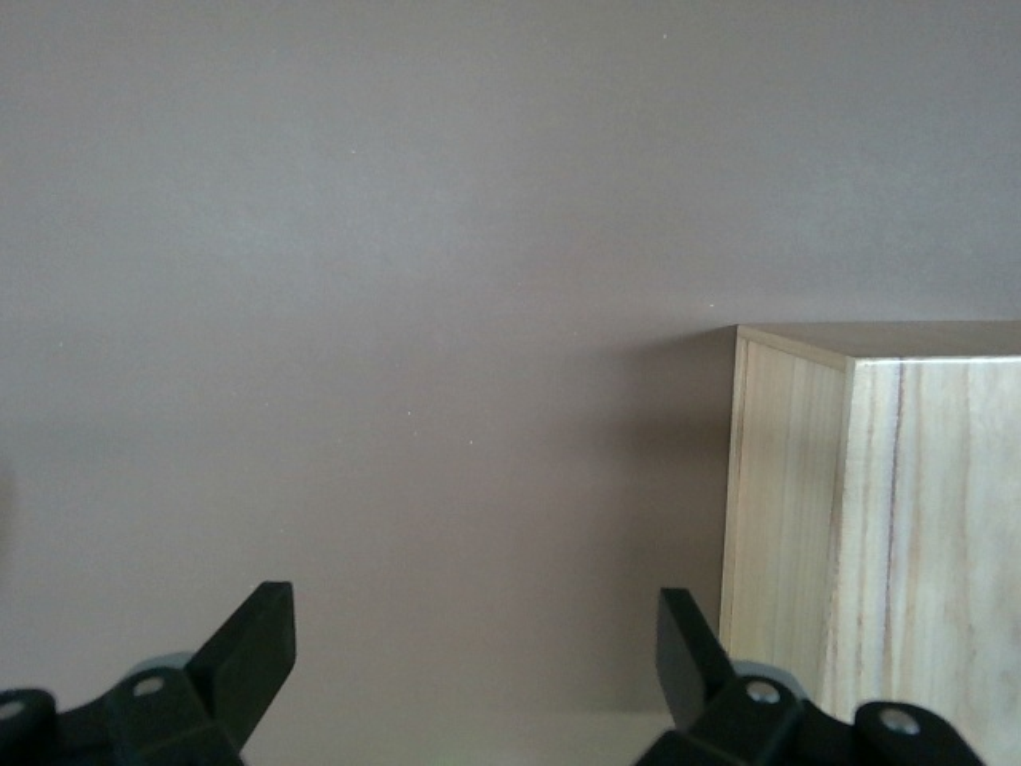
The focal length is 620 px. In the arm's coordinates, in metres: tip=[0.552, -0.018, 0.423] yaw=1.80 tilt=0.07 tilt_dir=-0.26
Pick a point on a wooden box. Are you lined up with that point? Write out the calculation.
Wooden box: at (873, 554)
Spot straight below the gripper: (520, 388)
Gap right in the picture ≈ 0.225 m
Gap up in the picture ≈ -0.078 m
Picture right, in the arm's axes = (cos(yaw), sin(yaw)) = (cos(1.80), sin(1.80)) = (-0.227, 0.974)
Picture up, in the arm's axes = (-sin(yaw), cos(yaw)) = (-0.974, -0.227)
Move = gap right × picture right + gap up × picture up = 0.225 × (-0.227, 0.974) + (-0.078) × (-0.974, -0.227) = (0.025, 0.237) m
New position = tip + move = (0.552, -0.018) + (0.025, 0.237) = (0.577, 0.219) m
Distance to move = √(0.025² + 0.237²) = 0.238 m
Lined up (within 0.02 m)? 0.238 ≥ 0.02, so no
